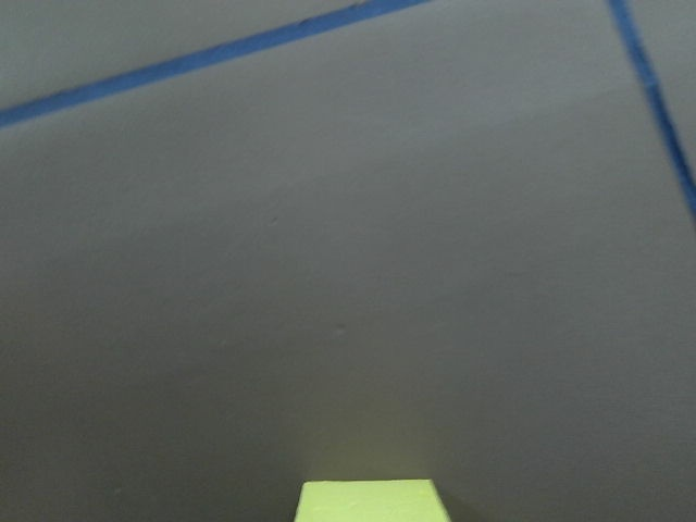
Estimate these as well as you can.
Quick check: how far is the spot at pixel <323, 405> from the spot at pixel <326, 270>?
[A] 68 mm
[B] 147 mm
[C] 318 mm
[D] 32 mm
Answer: [A] 68 mm
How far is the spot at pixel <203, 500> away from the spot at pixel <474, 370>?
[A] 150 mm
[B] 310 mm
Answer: [A] 150 mm
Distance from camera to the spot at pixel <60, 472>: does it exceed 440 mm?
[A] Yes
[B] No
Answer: [B] No
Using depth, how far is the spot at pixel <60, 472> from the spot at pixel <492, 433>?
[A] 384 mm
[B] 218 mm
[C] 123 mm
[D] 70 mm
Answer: [B] 218 mm
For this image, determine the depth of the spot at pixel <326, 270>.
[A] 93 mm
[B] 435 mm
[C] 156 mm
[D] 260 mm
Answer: [D] 260 mm
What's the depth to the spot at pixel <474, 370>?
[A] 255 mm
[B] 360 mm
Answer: [A] 255 mm
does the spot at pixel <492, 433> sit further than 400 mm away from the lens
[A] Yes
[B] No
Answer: [B] No
